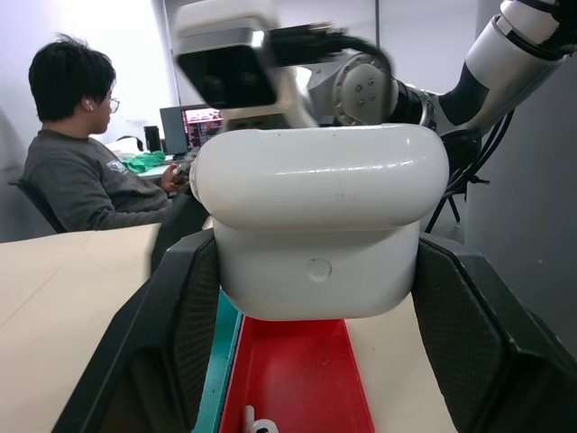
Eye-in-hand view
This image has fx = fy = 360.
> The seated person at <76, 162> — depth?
approx. 0.915 m
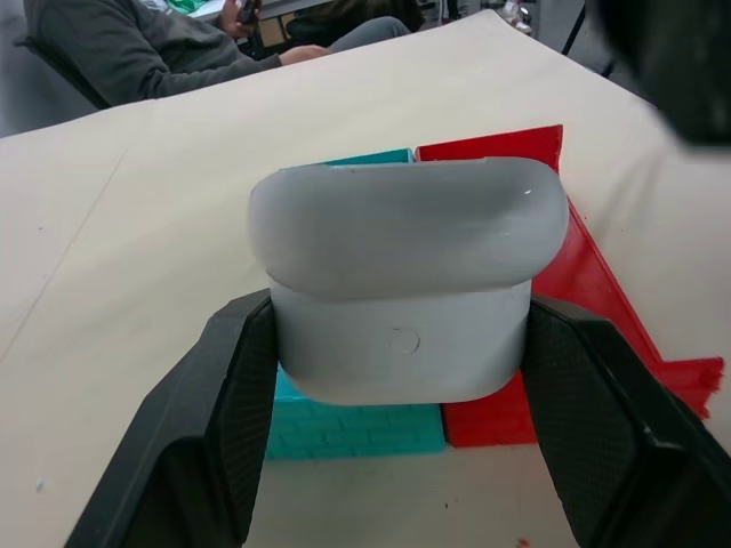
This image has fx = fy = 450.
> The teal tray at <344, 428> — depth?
approx. 0.135 m
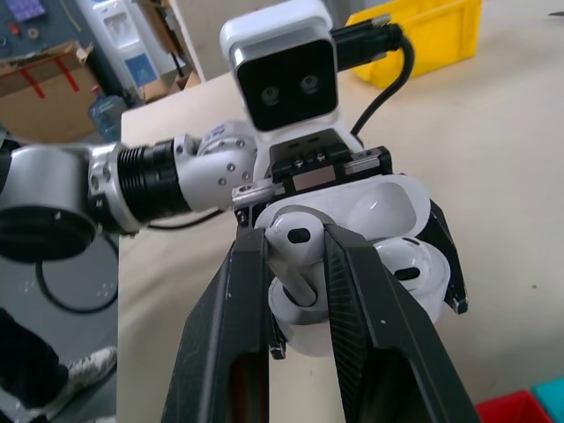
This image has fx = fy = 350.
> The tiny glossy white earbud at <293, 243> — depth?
approx. 0.098 m
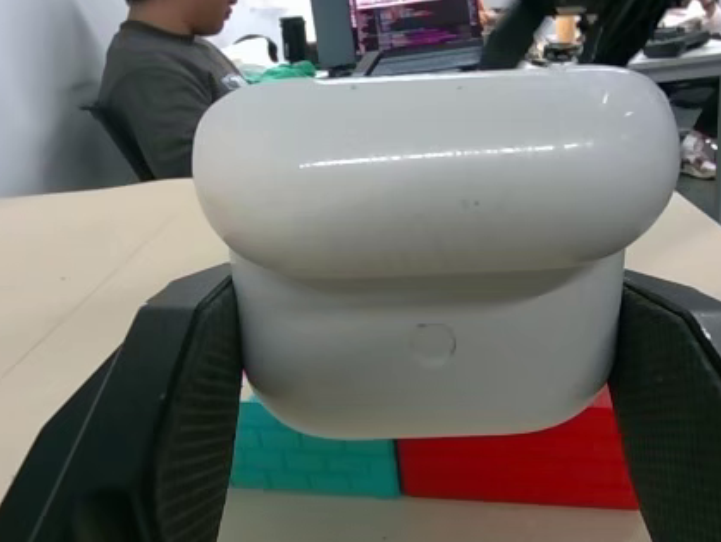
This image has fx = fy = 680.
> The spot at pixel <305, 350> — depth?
approx. 0.087 m
